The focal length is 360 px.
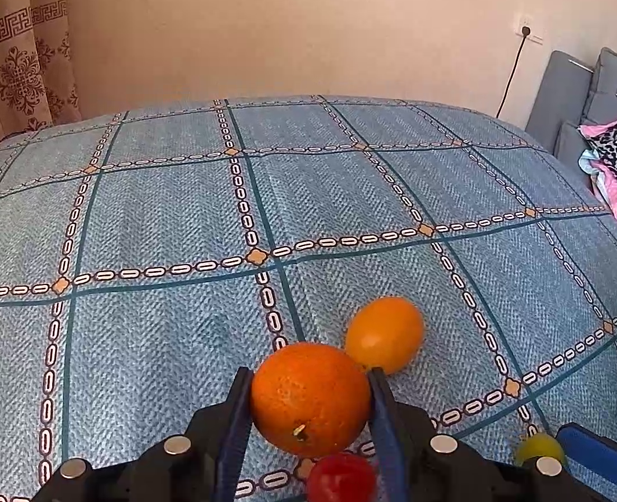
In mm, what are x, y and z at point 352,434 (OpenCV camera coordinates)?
(14, 56, 98)

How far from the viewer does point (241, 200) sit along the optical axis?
0.255 meters

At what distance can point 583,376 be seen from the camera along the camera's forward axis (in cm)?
17.5

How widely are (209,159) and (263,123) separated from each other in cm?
9.6

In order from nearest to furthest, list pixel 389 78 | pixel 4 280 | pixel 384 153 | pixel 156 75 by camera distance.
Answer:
pixel 4 280 < pixel 384 153 < pixel 156 75 < pixel 389 78

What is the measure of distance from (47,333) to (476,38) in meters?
1.381

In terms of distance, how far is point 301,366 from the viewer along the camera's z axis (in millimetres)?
99

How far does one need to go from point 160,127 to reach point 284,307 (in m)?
0.260

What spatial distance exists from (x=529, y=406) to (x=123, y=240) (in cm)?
26.9

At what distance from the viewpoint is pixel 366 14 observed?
2.939ft

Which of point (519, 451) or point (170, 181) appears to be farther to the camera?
point (170, 181)

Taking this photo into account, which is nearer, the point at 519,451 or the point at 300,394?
the point at 300,394

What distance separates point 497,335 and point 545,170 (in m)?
0.284

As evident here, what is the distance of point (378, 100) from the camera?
1.502 feet

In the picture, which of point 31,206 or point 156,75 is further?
point 156,75

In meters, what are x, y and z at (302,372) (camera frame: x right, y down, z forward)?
(-0.002, 0.034, 0.097)

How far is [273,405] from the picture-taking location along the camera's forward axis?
9.5 cm

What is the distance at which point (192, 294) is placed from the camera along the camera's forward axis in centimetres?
19.2

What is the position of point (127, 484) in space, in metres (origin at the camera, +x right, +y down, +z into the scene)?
(-0.044, 0.054, 0.063)

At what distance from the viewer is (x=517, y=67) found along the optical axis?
1.101m

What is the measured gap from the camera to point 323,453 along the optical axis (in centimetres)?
9.7

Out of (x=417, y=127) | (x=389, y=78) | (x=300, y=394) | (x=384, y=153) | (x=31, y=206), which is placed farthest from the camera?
(x=389, y=78)

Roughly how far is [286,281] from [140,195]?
0.436ft
